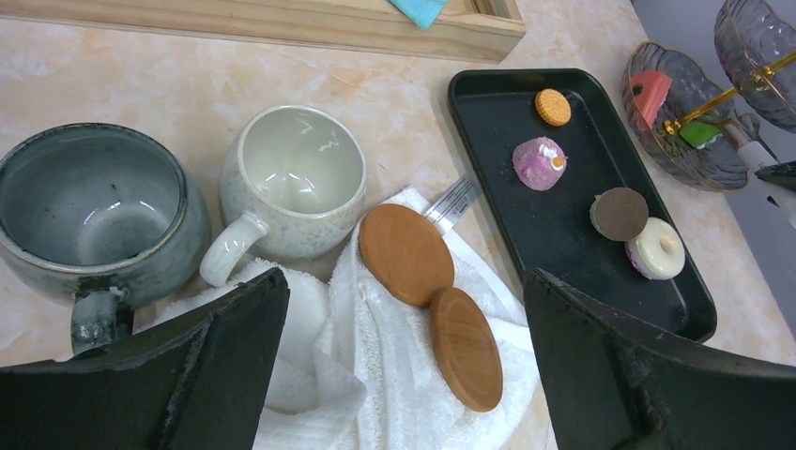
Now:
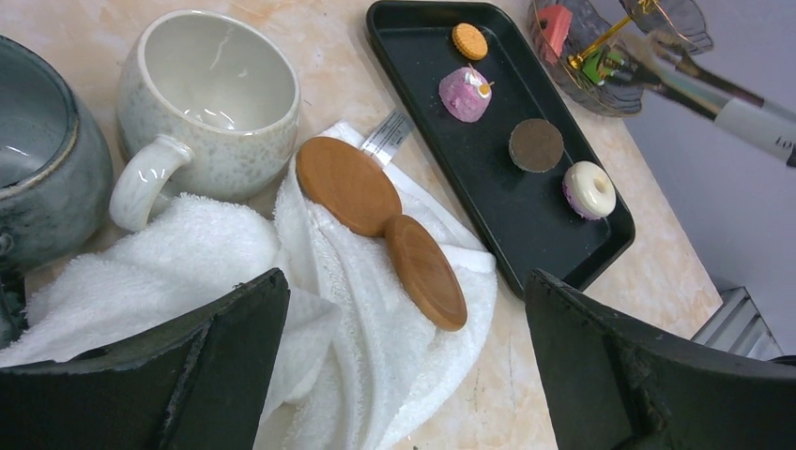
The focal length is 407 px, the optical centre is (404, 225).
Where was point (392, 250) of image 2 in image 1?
[434, 325]
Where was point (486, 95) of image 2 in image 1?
[559, 167]
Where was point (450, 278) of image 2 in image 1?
[491, 354]
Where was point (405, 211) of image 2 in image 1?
[456, 281]
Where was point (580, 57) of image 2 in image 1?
[678, 123]
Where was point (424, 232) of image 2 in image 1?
[472, 304]
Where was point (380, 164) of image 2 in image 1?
[441, 231]
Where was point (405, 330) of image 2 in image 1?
[431, 409]
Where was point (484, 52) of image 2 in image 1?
[567, 119]
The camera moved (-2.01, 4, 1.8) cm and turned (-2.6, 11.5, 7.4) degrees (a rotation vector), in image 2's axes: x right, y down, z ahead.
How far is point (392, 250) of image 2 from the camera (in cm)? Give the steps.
In image 1: (434, 325)
Lens distortion: small
With the camera's turn undone = (434, 325) rotated by (2.6, -11.5, -7.4) degrees = (364, 306)
Parallax in y = 306 - 250 = 56 px
Pixels from centre = 306 - 225 = 81 px
Depth = (focal length * move down - pixels from centre * move ahead) / parallax = (407 * 4 - 81 * 1.8) / 56 = (1628 - 145.8) / 56 = 1482.2 / 56 = 26.5 cm
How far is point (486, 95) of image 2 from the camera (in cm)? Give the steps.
In image 1: (559, 167)
Lens distortion: small
With the camera's turn undone = (559, 167) rotated by (2.6, -11.5, -7.4) degrees = (463, 138)
Parallax in y = 138 - 95 = 43 px
Pixels from centre = 138 - 225 = -87 px
Depth = (focal length * move down - pixels from centre * move ahead) / parallax = (407 * 4 - (-87) * 1.8) / 43 = (1628 - (-156.6)) / 43 = 1784.6 / 43 = 41.5 cm
